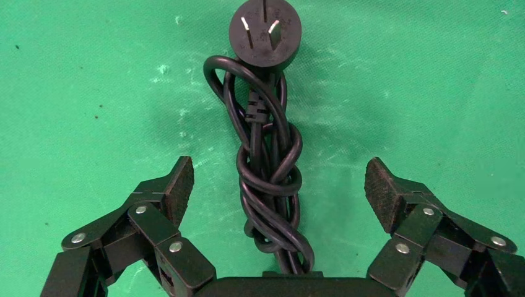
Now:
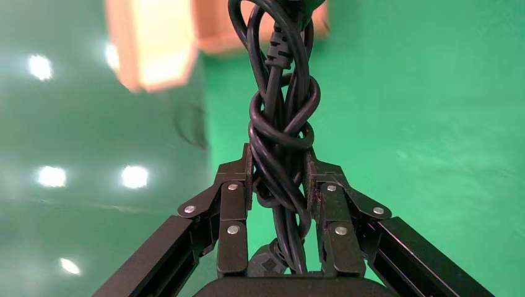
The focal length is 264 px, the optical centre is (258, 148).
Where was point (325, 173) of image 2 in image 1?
on the gripper
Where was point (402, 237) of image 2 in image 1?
on the gripper
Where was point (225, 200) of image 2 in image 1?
on the gripper
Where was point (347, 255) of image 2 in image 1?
on the gripper
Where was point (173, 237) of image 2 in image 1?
on the gripper
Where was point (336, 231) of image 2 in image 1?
on the gripper
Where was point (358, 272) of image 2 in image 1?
on the gripper
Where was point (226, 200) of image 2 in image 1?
on the gripper
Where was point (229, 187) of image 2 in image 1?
on the gripper
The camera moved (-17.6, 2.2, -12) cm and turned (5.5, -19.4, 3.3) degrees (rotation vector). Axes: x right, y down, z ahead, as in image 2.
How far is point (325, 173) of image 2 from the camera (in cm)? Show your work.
Match in image 1: it moves with the camera, so can't triangulate
Estimated depth: about 13.4 cm
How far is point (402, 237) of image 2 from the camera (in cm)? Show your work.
Match in image 1: it moves with the camera, so can't triangulate
Estimated depth: about 9.3 cm
